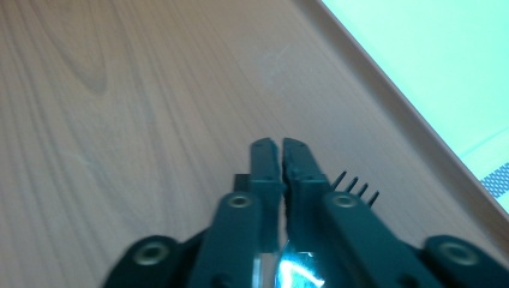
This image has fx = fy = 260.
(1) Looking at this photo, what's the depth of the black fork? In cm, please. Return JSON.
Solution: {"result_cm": 13.6}
